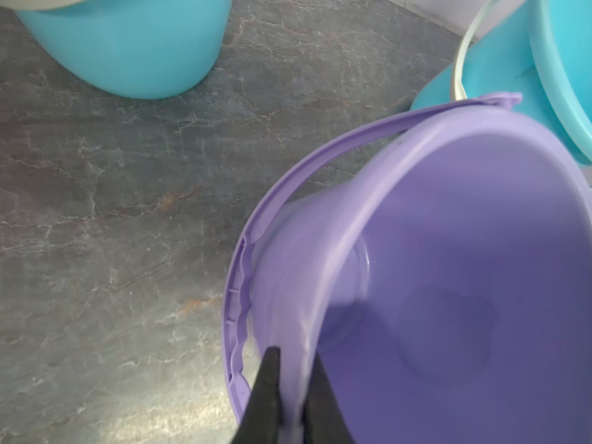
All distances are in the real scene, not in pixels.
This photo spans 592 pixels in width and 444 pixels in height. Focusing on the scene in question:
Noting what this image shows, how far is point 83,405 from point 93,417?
0.013 m

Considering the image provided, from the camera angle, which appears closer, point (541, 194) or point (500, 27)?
point (541, 194)

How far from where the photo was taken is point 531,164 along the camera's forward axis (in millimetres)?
113

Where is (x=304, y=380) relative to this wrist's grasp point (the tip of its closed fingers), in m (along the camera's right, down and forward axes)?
(0.007, -0.007, -0.024)

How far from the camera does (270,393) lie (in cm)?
7.2

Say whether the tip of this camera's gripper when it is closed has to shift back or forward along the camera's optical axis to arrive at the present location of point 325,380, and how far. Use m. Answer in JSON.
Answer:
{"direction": "back", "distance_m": 0.018}

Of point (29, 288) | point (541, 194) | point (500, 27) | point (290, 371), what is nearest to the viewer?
point (290, 371)

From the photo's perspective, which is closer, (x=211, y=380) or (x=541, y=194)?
(x=541, y=194)

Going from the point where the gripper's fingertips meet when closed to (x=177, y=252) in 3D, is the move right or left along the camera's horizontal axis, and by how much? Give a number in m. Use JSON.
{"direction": "left", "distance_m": 0.114}

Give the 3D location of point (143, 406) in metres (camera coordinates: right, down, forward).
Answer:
(-0.136, 0.153, 0.216)

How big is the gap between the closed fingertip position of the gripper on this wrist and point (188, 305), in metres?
0.180

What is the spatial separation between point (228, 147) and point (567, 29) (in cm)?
42.2

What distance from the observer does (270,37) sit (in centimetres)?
32.4

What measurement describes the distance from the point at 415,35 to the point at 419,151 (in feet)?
1.627

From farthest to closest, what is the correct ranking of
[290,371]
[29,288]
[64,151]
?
[64,151] → [29,288] → [290,371]

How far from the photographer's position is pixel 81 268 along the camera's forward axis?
0.211 m

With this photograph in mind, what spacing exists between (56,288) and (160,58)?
0.199m

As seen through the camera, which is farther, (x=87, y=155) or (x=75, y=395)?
(x=87, y=155)

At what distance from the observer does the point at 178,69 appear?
0.709 feet

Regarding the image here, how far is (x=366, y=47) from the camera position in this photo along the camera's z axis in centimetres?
39.3

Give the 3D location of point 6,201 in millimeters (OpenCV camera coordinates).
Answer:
(-242, -16, 196)

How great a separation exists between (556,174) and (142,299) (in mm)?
293

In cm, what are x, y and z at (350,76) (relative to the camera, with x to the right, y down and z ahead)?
(7.9, -20.2, 37.1)

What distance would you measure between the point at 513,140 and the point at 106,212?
0.291 m

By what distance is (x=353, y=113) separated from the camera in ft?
1.192

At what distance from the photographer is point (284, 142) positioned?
1.019ft

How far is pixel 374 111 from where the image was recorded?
38.1 cm
